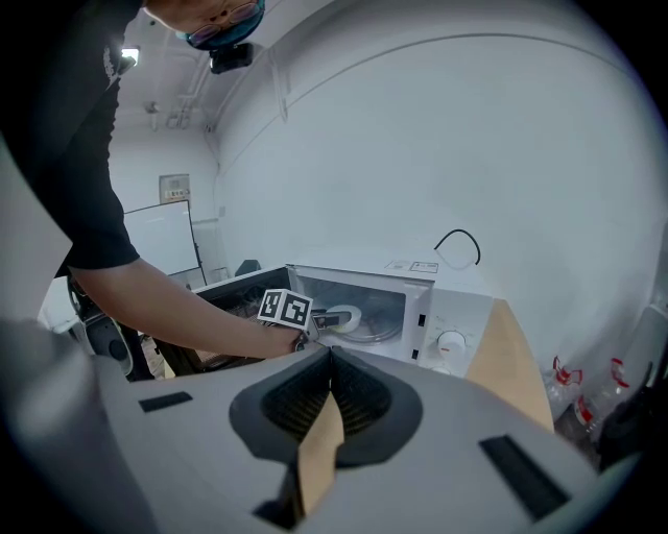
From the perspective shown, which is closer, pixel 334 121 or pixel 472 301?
pixel 472 301

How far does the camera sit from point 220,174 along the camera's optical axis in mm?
1726

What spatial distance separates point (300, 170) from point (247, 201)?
0.79 meters

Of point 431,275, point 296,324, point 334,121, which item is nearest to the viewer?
point 431,275

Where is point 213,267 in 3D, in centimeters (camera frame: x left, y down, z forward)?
(169.7, 0.6, 191.8)

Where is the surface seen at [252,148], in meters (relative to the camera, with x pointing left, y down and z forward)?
(0.777, -1.134, 1.198)

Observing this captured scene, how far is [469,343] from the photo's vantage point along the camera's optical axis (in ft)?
0.52

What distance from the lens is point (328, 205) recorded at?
898 millimetres

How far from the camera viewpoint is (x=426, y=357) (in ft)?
0.67

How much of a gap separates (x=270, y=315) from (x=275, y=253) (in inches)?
45.70

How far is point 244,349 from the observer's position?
0.23 metres

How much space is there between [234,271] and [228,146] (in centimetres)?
167.3

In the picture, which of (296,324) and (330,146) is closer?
(296,324)

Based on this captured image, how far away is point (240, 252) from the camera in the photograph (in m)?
1.77

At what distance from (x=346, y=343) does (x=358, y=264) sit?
0.21m

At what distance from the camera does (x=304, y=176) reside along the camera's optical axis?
3.084 feet

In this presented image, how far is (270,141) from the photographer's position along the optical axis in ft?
3.39

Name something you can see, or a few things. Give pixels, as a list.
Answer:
- black cord (457, 231)
